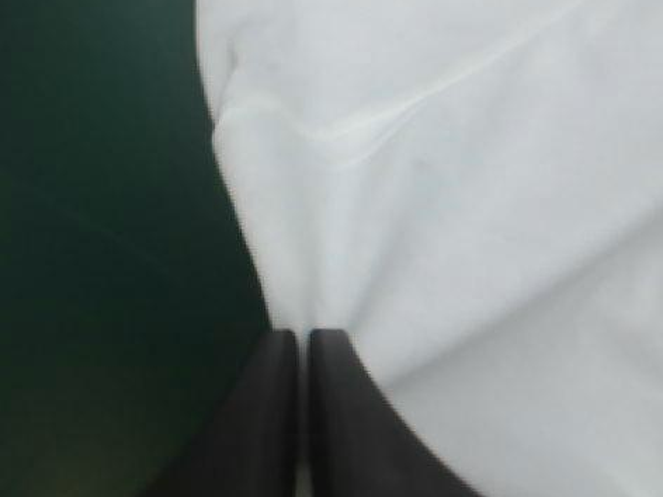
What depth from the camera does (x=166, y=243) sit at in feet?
0.78

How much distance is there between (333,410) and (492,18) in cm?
18.5

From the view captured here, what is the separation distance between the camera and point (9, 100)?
9.10 inches

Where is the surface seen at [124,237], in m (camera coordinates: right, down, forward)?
(-0.071, -0.004, 0.236)

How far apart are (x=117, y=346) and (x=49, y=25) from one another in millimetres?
112

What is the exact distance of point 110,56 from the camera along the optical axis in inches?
9.10

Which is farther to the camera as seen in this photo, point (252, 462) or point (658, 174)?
point (658, 174)

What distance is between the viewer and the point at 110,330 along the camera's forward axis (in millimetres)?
237

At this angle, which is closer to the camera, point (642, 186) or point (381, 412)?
point (381, 412)

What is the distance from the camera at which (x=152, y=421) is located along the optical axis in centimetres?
23.9

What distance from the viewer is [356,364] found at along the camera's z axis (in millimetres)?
103

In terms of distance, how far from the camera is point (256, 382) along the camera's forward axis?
97 mm

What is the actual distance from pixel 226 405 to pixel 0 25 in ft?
0.64

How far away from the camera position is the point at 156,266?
237 millimetres

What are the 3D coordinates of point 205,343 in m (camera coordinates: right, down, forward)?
(-0.043, 0.032, 0.239)

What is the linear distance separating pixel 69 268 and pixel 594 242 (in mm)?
174

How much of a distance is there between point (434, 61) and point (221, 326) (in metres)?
0.12

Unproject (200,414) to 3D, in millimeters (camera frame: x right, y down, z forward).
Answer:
(-45, 56, 240)

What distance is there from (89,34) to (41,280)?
0.09 m

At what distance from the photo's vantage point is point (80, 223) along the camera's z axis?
9.27 inches
